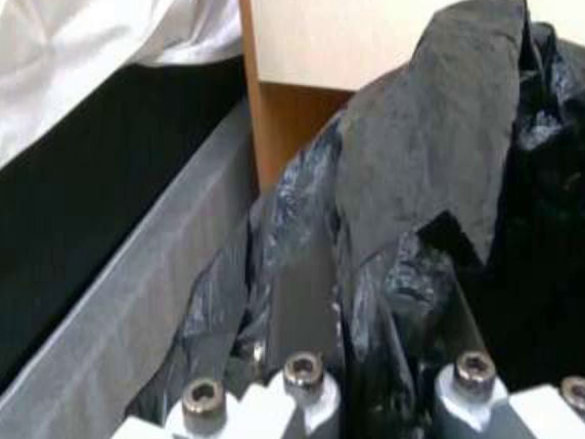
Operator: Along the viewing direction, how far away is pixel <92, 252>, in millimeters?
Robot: 451 millimeters.
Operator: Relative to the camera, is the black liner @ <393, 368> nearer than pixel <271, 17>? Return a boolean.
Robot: True
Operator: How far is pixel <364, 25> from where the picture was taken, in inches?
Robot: 17 inches.
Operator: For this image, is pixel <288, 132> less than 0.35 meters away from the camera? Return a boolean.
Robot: False
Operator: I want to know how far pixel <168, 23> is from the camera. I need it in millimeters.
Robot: 468 millimeters.
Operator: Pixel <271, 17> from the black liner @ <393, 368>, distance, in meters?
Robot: 0.41 meters.
